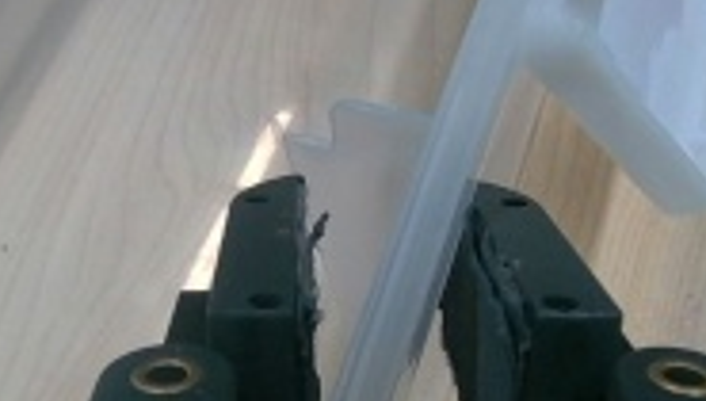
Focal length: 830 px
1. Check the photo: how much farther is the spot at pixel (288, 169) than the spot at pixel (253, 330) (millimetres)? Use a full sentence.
Relative to the spot at pixel (253, 330), the spot at pixel (288, 169) is further back by 128 mm.
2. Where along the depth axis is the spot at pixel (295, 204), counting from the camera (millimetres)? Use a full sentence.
The distance between the lens and the spot at pixel (295, 204) is 106 mm.
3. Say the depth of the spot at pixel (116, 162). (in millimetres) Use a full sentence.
From the lens, the spot at pixel (116, 162) is about 215 mm away.
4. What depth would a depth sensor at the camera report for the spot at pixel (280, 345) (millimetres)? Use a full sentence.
The z-distance from the camera to the spot at pixel (280, 345) is 82 mm.
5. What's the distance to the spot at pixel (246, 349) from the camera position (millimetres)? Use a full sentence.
The image puts the spot at pixel (246, 349) at a depth of 81 mm.
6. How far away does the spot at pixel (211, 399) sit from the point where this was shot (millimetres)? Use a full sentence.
Along the camera's viewing axis, the spot at pixel (211, 399) is 71 mm out.
